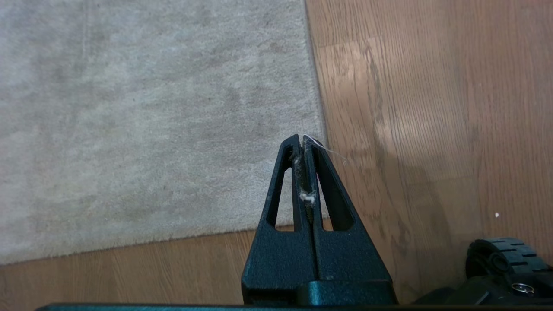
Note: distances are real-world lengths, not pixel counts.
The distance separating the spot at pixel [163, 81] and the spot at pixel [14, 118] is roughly 34.2 cm.
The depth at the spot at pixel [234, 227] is 57.0 cm.
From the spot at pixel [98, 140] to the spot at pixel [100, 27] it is 24.0 cm.
